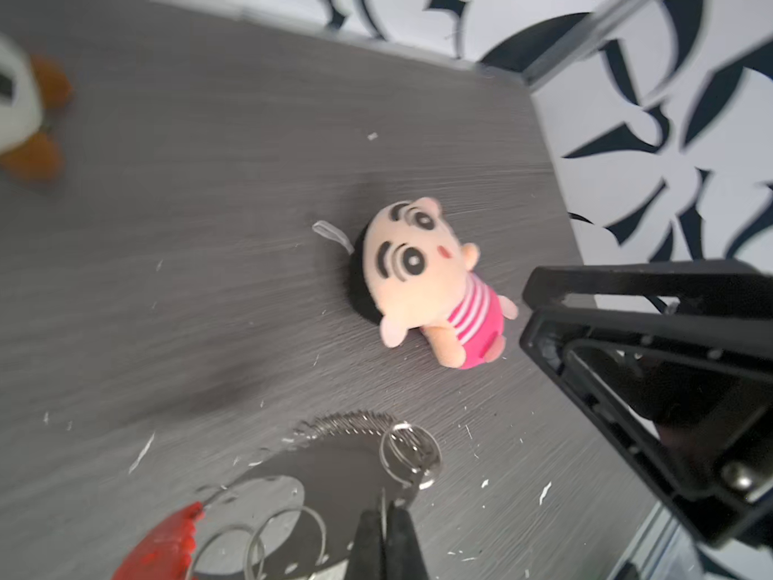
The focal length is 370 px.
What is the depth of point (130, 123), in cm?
28.6
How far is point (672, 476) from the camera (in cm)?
11.5
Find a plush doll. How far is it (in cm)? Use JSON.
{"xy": [414, 284], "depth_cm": 30.9}
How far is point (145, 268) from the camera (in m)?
0.274
